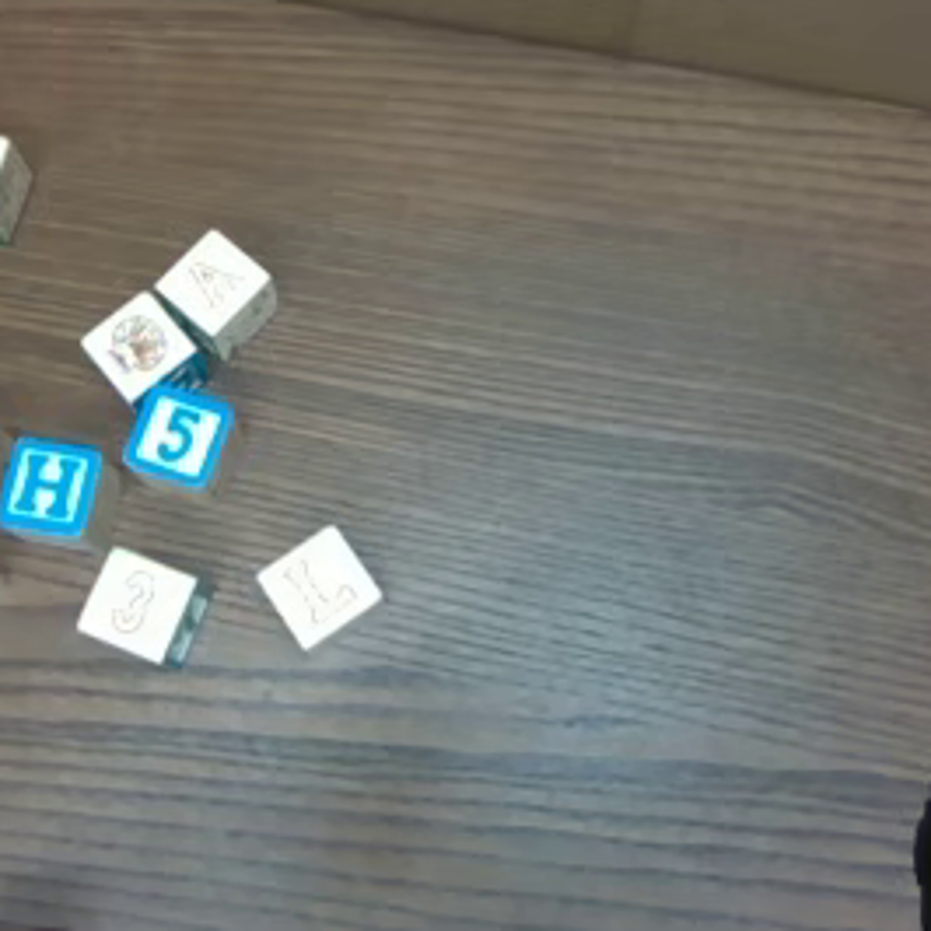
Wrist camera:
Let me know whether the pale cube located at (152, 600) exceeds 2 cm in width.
yep
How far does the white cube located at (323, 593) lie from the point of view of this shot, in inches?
Around 14.3 in.
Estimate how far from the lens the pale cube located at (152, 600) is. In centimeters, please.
Its depth is about 36.5 cm.
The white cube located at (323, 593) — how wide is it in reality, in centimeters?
It measures about 2.9 cm.
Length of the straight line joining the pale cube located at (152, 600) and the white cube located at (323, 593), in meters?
About 0.055 m apart.
